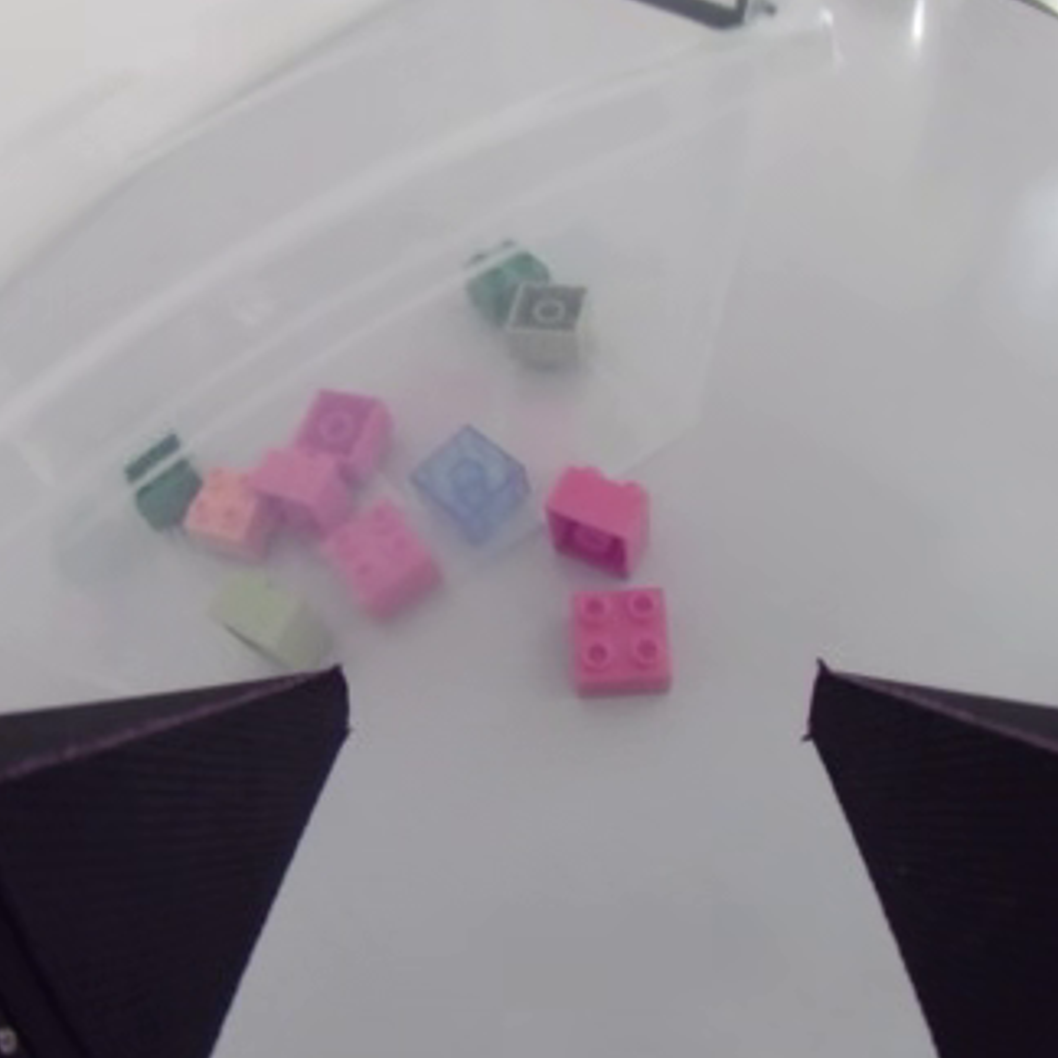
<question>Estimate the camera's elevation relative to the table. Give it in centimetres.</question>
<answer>25</answer>
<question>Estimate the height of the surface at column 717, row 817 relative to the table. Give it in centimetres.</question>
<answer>0</answer>
